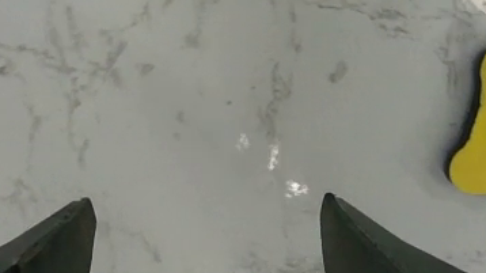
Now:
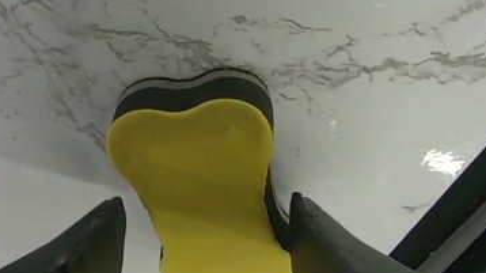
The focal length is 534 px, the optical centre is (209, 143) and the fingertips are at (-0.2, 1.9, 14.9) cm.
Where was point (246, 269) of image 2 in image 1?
out of view
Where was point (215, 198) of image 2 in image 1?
out of view
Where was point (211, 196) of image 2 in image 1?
out of view
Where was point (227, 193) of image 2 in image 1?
out of view
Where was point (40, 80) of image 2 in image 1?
[445, 25]
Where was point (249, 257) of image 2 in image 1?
out of view
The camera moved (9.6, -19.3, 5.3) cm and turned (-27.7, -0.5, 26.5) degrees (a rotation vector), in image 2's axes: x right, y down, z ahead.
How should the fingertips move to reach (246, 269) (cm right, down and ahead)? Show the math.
In image 1: out of view, so can't triangulate
Estimated depth ≈ 15.5 cm
Right of the camera = (x - centre x) · depth / focal length = (246 - 209) · 15.5 / 534 = 1.1 cm
Down from the camera = (y - centre y) · depth / focal length = (269 - 143) · 15.5 / 534 = 3.7 cm
From the fingertips = (right, down, depth) - fingertips = (1.1, 3.7, 15.5) - (-0.2, 1.9, 14.9) = (1.3, 1.8, 0.6) cm
Between the fingers? maybe
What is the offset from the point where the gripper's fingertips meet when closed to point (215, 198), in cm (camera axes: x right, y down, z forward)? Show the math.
In image 1: out of view, so can't triangulate
Estimated depth ≈ 13.6 cm
Right of the camera = (x - centre x) · depth / focal length = (215 - 209) · 13.6 / 534 = 0.2 cm
Down from the camera = (y - centre y) · depth / focal length = (198 - 143) · 13.6 / 534 = 1.4 cm
From the fingertips = (right, down, depth) - fingertips = (0.2, 1.4, 13.6) - (-0.2, 1.9, 14.9) = (0.4, -0.5, -1.3) cm
Between the fingers? maybe
